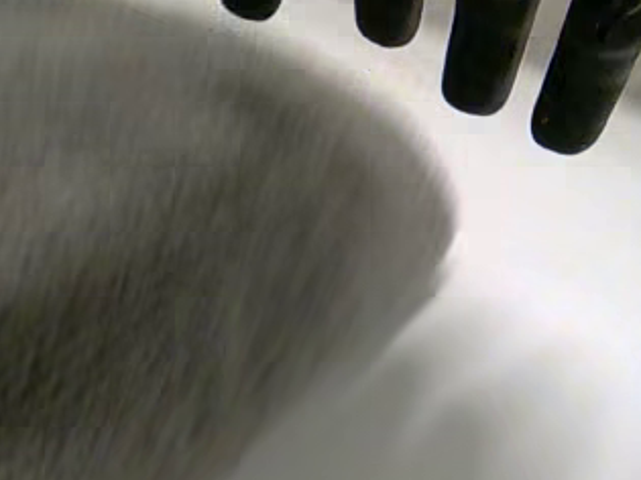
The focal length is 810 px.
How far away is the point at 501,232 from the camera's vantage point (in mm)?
334

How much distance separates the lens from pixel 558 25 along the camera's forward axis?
2.135 ft

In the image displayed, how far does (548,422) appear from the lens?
223 millimetres

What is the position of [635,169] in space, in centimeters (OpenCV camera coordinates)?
(17.5, -3.8, 47.4)

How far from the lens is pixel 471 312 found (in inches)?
10.45

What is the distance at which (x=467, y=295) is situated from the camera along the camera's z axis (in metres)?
0.275

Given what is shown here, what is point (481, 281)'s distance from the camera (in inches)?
11.32

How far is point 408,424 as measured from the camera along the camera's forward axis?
208 millimetres

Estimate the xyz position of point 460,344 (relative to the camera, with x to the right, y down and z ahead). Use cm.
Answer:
(4.2, 3.2, 24.5)

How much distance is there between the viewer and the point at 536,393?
0.233 meters

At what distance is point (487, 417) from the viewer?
216mm
